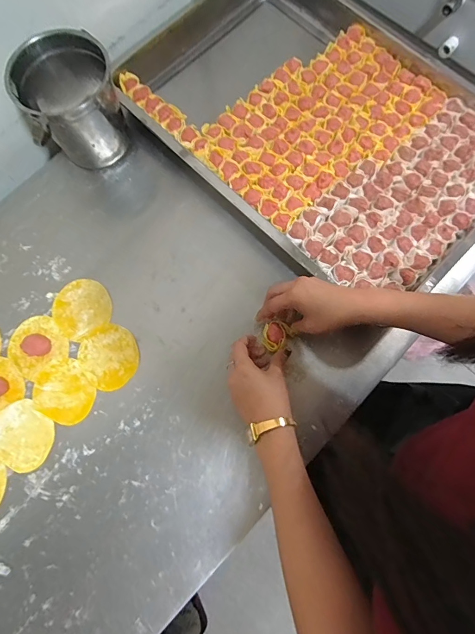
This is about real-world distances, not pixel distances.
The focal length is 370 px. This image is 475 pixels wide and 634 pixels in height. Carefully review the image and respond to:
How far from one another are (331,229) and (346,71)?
0.27 metres

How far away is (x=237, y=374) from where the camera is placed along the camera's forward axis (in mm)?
440

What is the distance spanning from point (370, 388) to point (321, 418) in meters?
0.08

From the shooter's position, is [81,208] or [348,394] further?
[81,208]

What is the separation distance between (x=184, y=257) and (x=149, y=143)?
21.0cm

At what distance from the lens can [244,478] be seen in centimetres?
48.0

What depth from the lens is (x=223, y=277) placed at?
0.54 meters

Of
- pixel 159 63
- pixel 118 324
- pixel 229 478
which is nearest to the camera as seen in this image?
pixel 229 478

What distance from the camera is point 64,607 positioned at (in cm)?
45.1

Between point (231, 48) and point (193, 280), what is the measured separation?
1.543ft

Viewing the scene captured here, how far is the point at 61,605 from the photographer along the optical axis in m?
0.45

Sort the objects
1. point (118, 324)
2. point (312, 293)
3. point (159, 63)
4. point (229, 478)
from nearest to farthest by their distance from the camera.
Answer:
1. point (312, 293)
2. point (229, 478)
3. point (118, 324)
4. point (159, 63)

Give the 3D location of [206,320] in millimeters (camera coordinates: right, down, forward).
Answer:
(-44, 5, 529)

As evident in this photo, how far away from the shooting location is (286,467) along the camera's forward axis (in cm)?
38.7

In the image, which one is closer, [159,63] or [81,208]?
[81,208]

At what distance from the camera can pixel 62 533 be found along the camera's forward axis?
1.547ft

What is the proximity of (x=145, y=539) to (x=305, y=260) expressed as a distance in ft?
1.34

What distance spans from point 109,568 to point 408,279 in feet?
1.75

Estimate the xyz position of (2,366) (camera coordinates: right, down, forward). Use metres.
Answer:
(-0.329, 0.069, 0.521)

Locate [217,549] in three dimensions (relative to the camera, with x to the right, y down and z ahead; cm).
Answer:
(-2.4, 28.4, 45.7)

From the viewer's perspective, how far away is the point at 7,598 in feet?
1.49

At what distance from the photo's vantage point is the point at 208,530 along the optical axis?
0.47 metres

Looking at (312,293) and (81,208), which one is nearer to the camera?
(312,293)
